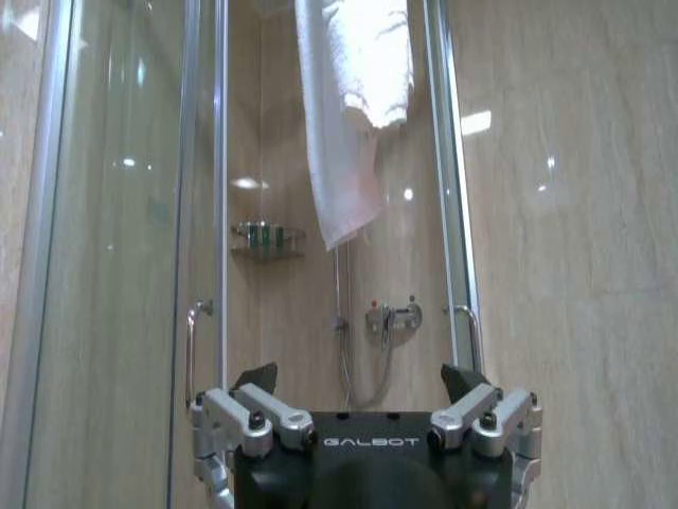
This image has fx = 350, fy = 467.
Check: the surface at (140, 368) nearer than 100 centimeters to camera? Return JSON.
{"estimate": true}
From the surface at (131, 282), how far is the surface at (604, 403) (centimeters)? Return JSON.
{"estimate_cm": 122.3}
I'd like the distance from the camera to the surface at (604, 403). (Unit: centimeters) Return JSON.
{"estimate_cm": 97.3}
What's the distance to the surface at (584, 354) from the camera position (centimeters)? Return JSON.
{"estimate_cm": 101.1}
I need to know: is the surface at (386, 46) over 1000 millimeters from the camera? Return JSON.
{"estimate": false}
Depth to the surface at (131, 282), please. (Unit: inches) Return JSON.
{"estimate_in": 27.5}
